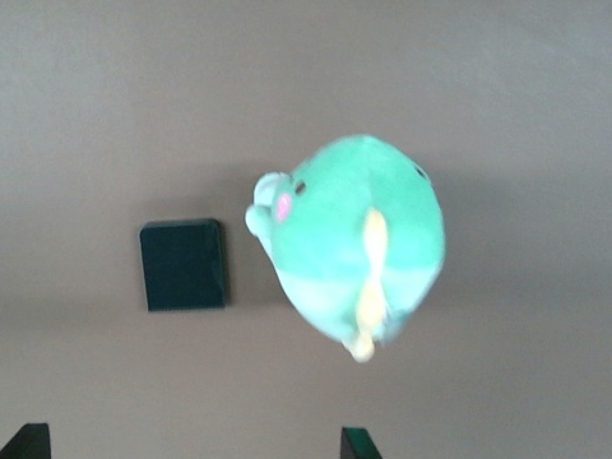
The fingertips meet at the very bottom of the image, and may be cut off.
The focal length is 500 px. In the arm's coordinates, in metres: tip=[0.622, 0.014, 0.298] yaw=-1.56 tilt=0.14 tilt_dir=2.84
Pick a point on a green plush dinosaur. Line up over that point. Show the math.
Green plush dinosaur: at (349, 231)
Going straight down, the gripper lands at: (231, 244)
Offset right in the picture ≈ 0.071 m
Offset up in the picture ≈ 0.046 m
Picture right, in the arm's axes = (cos(yaw), sin(yaw)) = (cos(-1.56), sin(-1.56)) = (0.011, -1.000)
Picture up, in the arm's axes = (-sin(yaw), cos(yaw)) = (1.000, 0.011)
Move = offset right * picture right + offset up * picture up = 0.071 * (0.011, -1.000) + 0.046 * (1.000, 0.011) = (0.047, -0.070) m
New position = tip + move = (0.622, 0.014) + (0.047, -0.070) = (0.669, -0.056) m
Length of the move = sqrt(0.047^2 + (-0.070)^2) = 0.084 m
Lined up before the move (within 0.02 m)? 0.084 >= 0.02, so no
